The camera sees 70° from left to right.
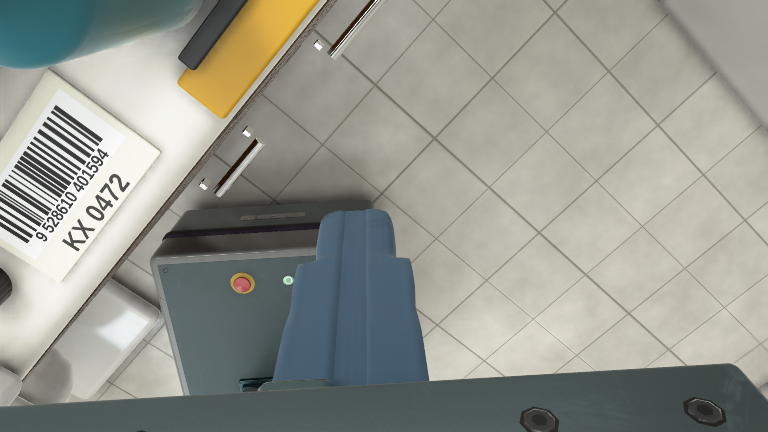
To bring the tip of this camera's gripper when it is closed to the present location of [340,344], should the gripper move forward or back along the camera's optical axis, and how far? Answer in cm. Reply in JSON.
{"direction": "back", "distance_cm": 5.9}

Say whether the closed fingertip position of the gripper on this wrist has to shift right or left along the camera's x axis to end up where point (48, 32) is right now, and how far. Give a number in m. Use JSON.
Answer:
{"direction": "left", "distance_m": 0.101}

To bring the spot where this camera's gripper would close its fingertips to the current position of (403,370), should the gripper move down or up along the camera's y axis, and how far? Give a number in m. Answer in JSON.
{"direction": "down", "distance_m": 0.020}

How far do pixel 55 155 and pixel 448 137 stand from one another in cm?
97.3

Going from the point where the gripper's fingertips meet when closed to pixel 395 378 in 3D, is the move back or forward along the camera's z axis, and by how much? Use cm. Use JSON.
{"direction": "back", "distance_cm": 6.9}

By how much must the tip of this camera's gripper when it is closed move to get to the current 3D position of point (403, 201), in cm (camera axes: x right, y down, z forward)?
(5.4, -4.2, 114.3)

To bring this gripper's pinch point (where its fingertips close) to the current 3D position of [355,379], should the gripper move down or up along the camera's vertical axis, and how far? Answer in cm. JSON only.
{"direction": "down", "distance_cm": 2.1}

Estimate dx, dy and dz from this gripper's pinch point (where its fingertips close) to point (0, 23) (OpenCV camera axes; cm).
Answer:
(-10.8, -6.5, 0.2)

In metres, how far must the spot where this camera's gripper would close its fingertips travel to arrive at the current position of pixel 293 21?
0.199

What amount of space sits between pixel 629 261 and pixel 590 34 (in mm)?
579

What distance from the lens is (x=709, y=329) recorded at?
1486mm

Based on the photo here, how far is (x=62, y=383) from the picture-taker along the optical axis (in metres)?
1.090

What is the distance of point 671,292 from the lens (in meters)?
1.434

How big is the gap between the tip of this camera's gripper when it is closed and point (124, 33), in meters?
0.143

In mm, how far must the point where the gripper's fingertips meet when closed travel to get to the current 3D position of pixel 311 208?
1079

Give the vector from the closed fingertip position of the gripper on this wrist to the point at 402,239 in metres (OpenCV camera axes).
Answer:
(0.053, 0.051, 1.184)

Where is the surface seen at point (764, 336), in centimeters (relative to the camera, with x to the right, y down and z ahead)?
(103.9, 32.9, 150.1)

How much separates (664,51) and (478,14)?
0.415m

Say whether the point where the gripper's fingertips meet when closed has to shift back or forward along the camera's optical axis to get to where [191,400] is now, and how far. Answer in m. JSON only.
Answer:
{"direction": "back", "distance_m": 0.089}

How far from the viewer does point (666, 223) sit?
1.352 m
